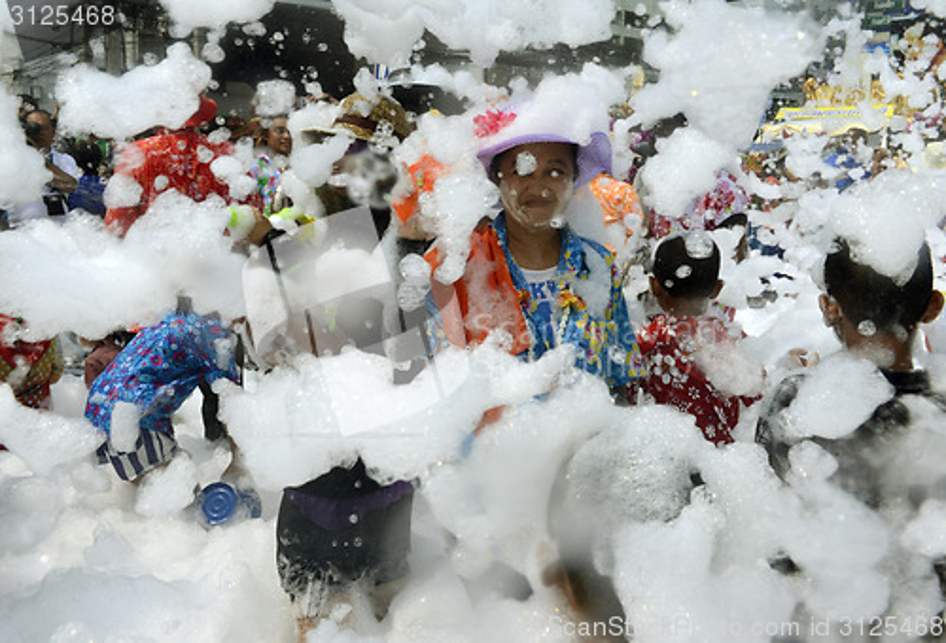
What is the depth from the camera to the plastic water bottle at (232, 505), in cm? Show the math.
Edge pixels: (196, 503), (261, 503)
Actual size parallel to the image plane: about 18.9 cm
Size in pixels = 261 - 196 = 65 px
Focal length: about 750 px
Distance from the camera = focal length * actual size / size in pixels = 750 * 18.9 / 65 = 218.1 cm
